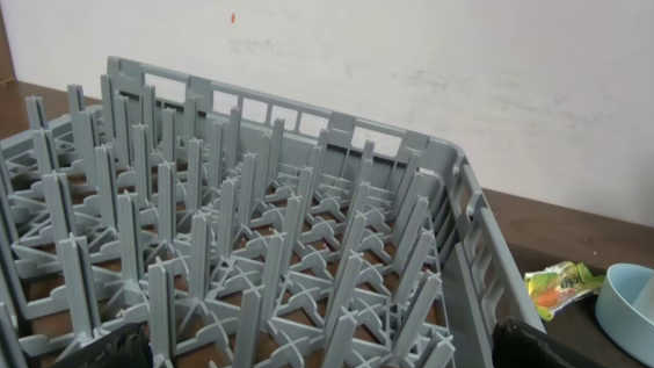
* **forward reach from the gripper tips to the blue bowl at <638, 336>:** 19cm.
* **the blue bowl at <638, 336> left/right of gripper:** Right.
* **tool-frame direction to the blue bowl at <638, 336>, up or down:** Down.
